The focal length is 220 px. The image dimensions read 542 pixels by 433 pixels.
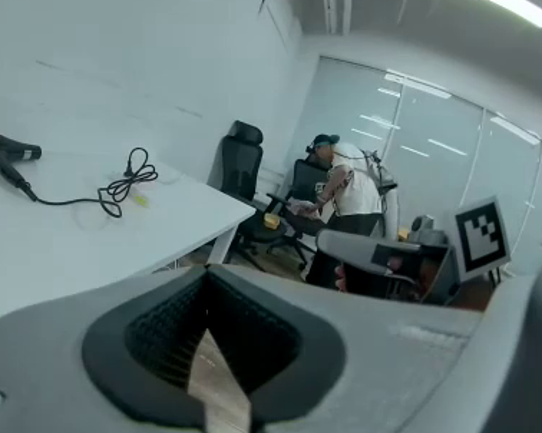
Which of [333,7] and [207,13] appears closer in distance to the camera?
[207,13]

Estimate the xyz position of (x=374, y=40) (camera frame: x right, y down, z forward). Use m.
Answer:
(1.456, -2.047, 2.142)

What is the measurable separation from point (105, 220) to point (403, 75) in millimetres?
3182

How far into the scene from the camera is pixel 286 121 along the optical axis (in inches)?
102.44

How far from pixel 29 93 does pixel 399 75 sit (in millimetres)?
3290

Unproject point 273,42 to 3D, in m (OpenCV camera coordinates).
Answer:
(0.110, -1.594, 1.632)

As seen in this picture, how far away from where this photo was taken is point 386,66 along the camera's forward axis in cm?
221.5

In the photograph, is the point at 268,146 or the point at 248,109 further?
the point at 268,146

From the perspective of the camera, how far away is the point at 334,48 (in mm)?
2265

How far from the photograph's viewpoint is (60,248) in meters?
0.270

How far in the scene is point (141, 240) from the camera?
41.4 centimetres

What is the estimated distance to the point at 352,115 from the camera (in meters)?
2.469

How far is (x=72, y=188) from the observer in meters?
0.420

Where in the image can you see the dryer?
(0, 149)

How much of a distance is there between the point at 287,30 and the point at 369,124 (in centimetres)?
143.7

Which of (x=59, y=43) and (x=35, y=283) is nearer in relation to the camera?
(x=35, y=283)

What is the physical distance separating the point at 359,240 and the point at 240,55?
158.7 cm

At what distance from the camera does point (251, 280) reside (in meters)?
0.100
